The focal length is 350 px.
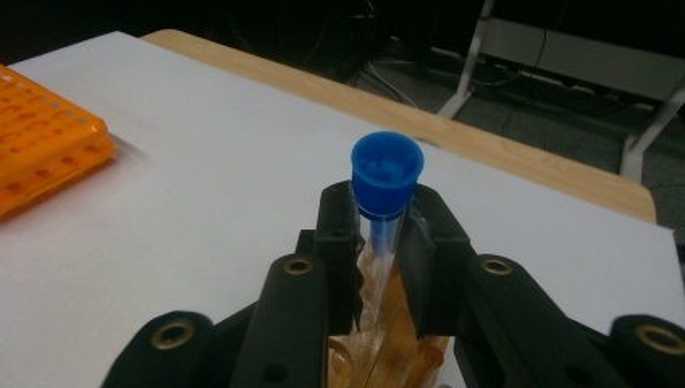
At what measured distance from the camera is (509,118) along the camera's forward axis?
1.633m

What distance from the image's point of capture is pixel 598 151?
1478 millimetres

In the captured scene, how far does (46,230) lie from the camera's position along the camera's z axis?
0.289 meters

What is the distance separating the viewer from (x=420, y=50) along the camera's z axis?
1670 mm

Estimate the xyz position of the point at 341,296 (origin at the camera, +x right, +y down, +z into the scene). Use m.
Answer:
(0.000, 0.024, 0.080)

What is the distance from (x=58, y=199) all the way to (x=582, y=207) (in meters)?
0.488

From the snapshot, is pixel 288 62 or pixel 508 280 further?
pixel 288 62

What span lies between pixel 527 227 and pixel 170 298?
301 millimetres

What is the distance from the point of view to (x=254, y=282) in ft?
0.865

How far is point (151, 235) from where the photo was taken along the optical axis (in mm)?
291

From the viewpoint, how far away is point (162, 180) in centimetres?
33.8

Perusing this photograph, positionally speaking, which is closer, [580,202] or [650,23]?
[580,202]

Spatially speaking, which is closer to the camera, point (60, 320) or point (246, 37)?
point (60, 320)

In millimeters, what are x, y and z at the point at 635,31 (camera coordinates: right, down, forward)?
(1234, -680, 1465)

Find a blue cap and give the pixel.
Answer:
(386, 183)

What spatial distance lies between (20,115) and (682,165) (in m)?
2.012

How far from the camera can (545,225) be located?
0.317m
